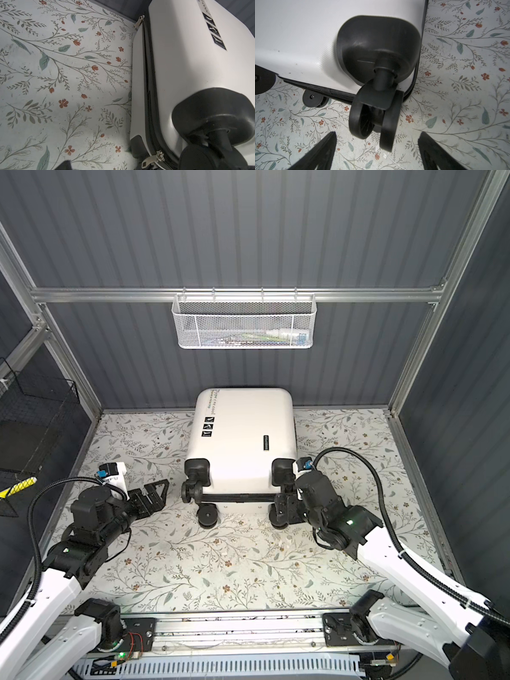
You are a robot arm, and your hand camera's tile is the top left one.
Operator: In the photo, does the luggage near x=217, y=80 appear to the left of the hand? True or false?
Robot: false
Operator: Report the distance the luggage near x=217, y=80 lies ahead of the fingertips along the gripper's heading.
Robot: ~8.8 centimeters
